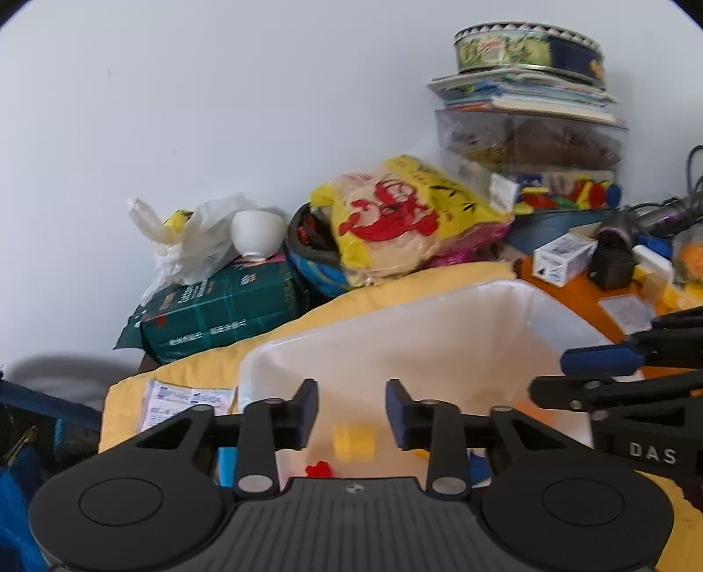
Operator: How much farther than the point at (409, 357) is the point at (493, 245) from the camera? Spell it out.
Robot: eighteen centimetres
Operator: Along the viewing direction, how far away is the point at (331, 463)? Spell it out.
Robot: thirty-one centimetres
Operator: How much farther from the camera is the point at (482, 66) than the point at (461, 463)? Spell it out.
Robot: twenty-seven centimetres
Operator: Does the point at (402, 292) fall at a range of less than 20 centimetres from the camera?
Robot: no
Operator: The point at (461, 463) to the point at (409, 357), how far? Spell it out.
Robot: twenty-three centimetres
Operator: Distance between the point at (493, 245) and the point at (482, 66) please
Spell it out.
Robot: twenty-eight centimetres
Operator: In this picture, how far from the camera is the point at (597, 269)? Spell it out.
Robot: thirty-three centimetres
